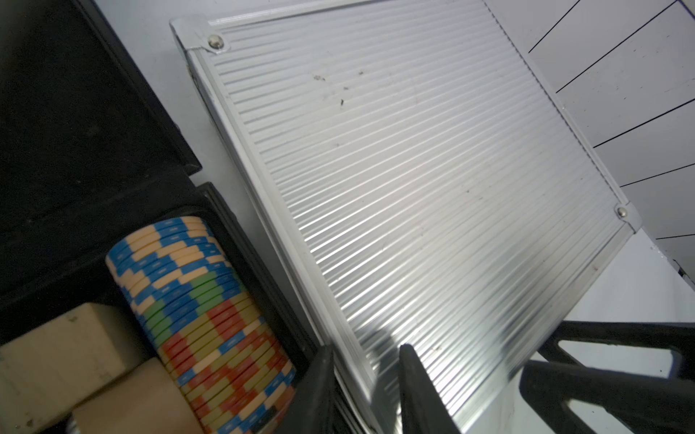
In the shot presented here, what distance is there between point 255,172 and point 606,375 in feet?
0.48

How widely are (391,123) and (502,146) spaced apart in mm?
67

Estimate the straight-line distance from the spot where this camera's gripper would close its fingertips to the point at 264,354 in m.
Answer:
0.04

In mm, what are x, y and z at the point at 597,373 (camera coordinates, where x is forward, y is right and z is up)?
(87, 87, -53)

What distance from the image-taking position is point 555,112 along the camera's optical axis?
0.16m

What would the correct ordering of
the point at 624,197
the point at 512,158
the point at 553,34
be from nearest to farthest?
1. the point at 512,158
2. the point at 624,197
3. the point at 553,34

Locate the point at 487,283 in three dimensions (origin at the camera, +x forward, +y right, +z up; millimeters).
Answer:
(110, 59, -28)

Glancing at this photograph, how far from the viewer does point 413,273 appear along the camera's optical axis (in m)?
0.10

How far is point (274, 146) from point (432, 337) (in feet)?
0.31

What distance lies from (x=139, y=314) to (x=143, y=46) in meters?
0.15

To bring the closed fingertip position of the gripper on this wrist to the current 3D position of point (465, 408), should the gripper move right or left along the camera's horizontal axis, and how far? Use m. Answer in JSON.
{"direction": "right", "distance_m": 0.040}

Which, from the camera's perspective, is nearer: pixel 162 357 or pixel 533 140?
pixel 162 357

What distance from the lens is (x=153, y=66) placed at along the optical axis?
0.486ft

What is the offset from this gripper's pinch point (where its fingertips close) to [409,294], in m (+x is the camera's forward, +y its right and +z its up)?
(0.001, 0.021, 0.021)

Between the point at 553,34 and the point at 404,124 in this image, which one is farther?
the point at 553,34

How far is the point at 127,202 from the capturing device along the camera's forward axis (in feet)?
0.33

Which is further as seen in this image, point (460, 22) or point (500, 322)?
point (460, 22)

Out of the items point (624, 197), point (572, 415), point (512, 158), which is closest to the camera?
point (572, 415)

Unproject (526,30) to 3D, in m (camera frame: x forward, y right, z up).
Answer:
(0.304, 0.213, 0.219)

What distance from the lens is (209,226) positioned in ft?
0.39

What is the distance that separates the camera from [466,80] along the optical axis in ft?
0.45

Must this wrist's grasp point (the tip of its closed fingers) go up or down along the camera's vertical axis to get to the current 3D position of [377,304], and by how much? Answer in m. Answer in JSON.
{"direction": "up", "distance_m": 0.020}

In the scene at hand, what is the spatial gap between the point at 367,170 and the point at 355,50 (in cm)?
6.5

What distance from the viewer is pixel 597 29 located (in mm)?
260

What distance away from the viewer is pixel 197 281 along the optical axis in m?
0.10

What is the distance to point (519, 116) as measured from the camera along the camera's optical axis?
146 millimetres

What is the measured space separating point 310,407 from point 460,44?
184 mm
